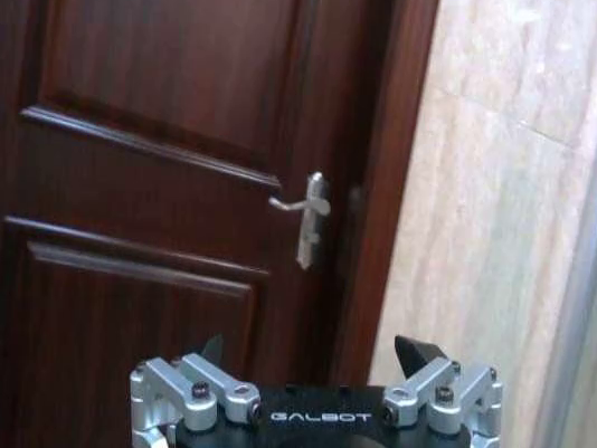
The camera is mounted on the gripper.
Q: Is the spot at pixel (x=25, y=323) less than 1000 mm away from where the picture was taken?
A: Yes.
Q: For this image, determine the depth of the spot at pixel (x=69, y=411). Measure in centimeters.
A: ~62.3 cm.
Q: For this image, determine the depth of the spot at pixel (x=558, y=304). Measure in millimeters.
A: ~842 mm.
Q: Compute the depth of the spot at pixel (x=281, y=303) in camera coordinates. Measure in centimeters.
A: ~72.3 cm.
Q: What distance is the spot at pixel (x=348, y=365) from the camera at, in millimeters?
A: ~653 mm.
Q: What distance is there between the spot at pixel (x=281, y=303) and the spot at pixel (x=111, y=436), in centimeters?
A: ~35.8 cm.
